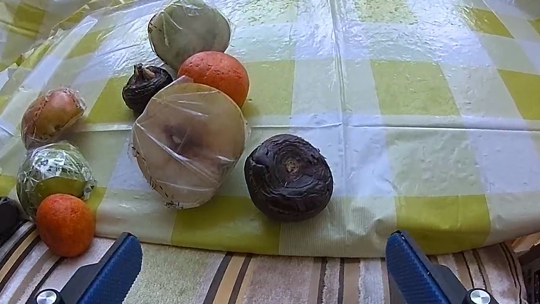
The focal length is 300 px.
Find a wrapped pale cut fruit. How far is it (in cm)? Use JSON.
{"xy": [191, 148], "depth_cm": 14.4}
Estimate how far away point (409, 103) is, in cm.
17.5
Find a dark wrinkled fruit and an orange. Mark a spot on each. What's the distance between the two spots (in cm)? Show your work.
Dark wrinkled fruit: at (288, 177), depth ≈ 13.4 cm
Orange: at (66, 225), depth ≈ 13.2 cm
Offset across the image ≈ 12.2 cm
Depth offset = 13.4 − 13.2 = 0.2 cm
Distance = √(offset across the image² + depth offset²) = √(12.2² + 0.2²) = 12.2 cm
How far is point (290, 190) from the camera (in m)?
0.130
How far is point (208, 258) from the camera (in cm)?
13.9
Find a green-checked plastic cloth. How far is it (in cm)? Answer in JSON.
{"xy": [408, 24], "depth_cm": 22.8}
